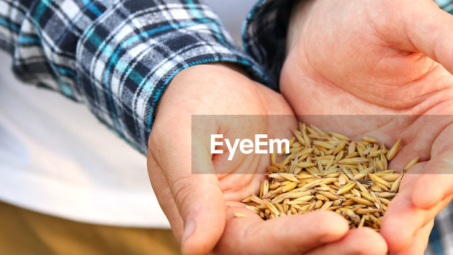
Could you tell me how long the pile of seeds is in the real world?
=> 0.121 m
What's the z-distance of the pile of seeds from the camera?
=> 0.566 m
